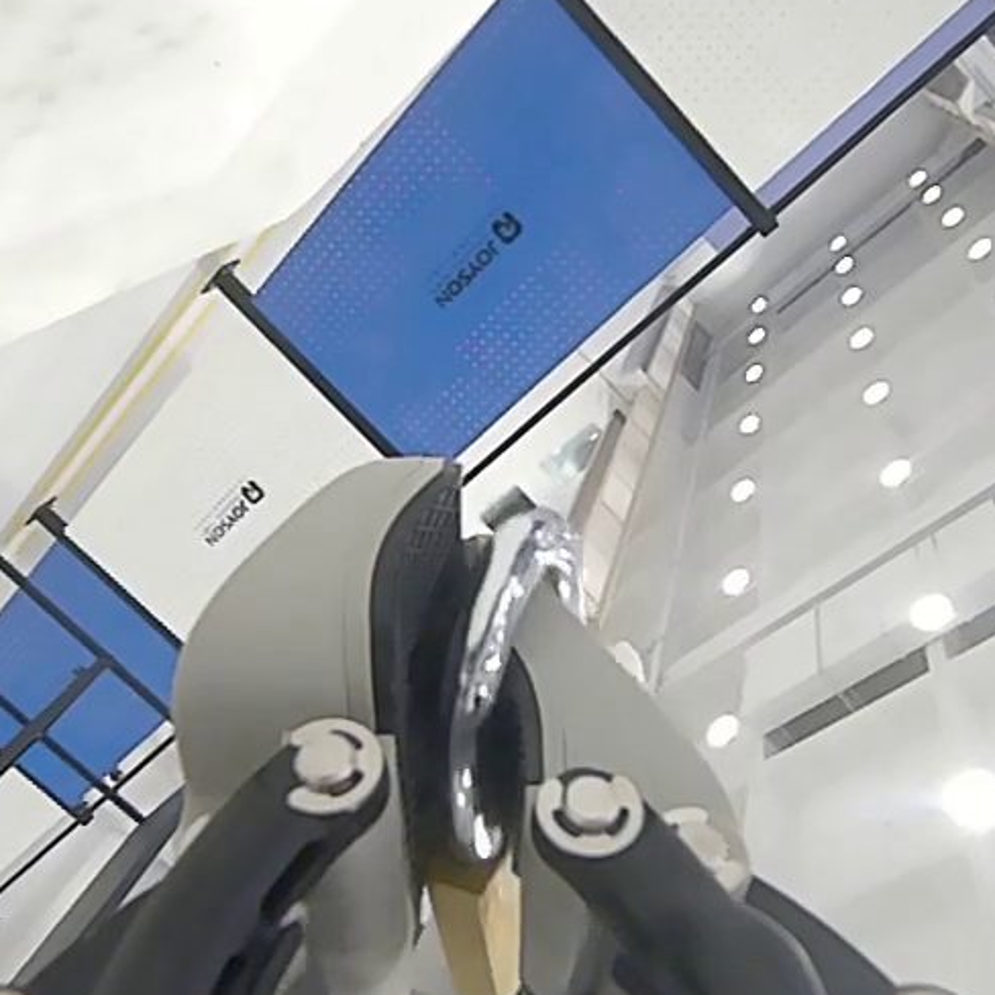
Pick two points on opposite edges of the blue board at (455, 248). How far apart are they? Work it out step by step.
Real size ≈ 146.8 cm
Edge pixels: (323, 367), (637, 86)
Apparent size = √((637 - 323)² + (367 - 86)²) = 421 px
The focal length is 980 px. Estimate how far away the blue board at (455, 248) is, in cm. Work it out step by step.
Depth = focal length × real size / apparent size = 980 × 146.8 / 421 = 341.7 cm
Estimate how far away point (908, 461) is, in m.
10.94
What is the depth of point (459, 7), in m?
0.50
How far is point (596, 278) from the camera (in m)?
3.24
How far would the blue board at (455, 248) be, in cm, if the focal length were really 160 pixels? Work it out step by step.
Depth = focal length × real size / apparent size = 160 × 146.8 / 421 = 55.8 cm
